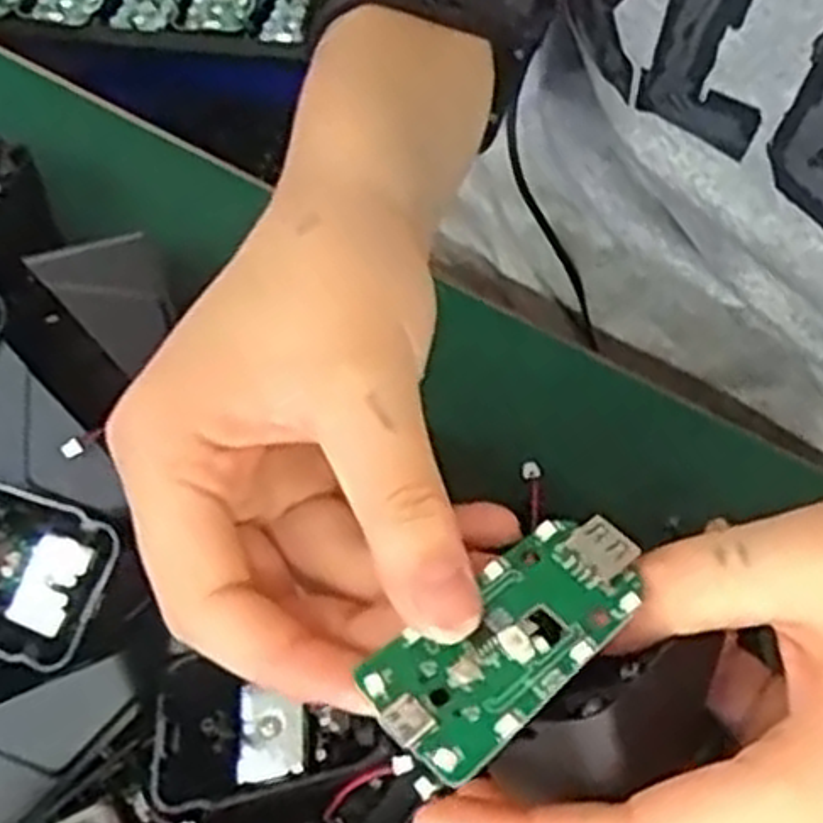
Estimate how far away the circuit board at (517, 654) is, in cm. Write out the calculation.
Edges: (392, 741), (638, 546)
Actual span ≈ 6.5 cm
Apparent span = √((638 - 392)² + (741 - 546)²) = 314 px
Focal length ≈ 1130 px
Depth = focal length · actual span / apparent span = 1130 · 6.5 / 314 = 23.4 cm
